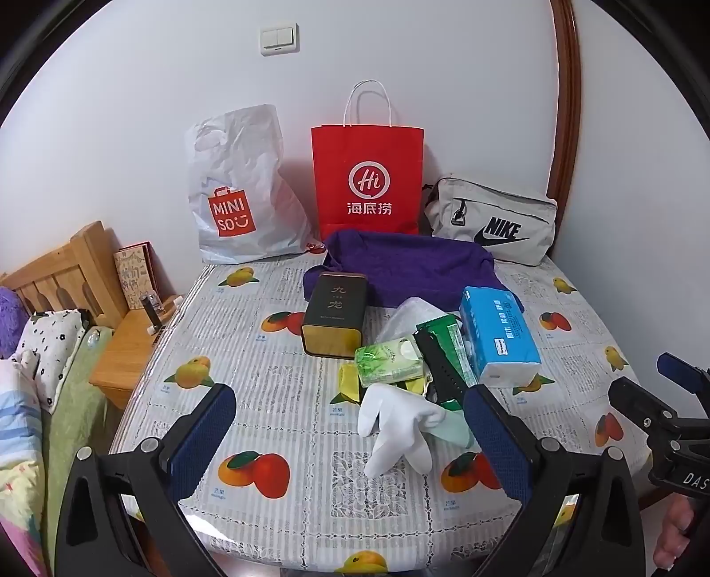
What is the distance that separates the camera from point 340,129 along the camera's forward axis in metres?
0.456

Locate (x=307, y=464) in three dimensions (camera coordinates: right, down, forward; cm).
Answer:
(-4.7, 17.0, 25.9)

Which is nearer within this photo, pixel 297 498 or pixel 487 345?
pixel 297 498

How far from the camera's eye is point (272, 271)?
540 mm

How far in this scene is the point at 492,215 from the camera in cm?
53.8

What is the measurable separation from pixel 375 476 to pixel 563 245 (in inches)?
34.39

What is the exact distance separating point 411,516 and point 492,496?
94 millimetres

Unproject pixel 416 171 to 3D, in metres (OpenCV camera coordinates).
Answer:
(0.137, -0.286, 0.506)

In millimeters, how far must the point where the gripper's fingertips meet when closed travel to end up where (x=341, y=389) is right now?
188

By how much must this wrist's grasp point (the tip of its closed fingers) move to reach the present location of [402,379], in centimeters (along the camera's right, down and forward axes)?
(6.1, 4.7, 17.4)

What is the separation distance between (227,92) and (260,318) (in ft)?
1.826

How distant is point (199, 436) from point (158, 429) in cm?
30.5

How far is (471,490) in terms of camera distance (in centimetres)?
22.5

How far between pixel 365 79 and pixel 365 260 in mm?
446

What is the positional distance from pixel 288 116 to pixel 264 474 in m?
0.694

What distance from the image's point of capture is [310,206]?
65.0 centimetres

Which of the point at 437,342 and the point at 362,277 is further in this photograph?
the point at 362,277

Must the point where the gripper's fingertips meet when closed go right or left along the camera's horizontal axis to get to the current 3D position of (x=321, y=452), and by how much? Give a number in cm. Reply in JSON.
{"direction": "left", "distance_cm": 3.1}

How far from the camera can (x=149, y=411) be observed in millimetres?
286

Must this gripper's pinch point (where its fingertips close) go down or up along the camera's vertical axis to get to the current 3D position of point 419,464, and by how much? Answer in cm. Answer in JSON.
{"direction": "down", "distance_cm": 11.9}

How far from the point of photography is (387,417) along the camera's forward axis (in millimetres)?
254

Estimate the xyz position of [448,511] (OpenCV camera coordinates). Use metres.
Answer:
(0.101, 0.210, 0.209)

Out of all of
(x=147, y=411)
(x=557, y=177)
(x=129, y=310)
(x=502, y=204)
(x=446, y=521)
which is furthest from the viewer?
(x=129, y=310)

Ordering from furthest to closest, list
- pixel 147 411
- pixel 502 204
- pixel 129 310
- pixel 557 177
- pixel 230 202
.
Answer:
pixel 129 310 → pixel 557 177 → pixel 502 204 → pixel 230 202 → pixel 147 411

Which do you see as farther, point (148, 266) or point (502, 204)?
point (148, 266)

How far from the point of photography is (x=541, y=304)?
1.506 ft

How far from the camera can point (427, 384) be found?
30.3 cm
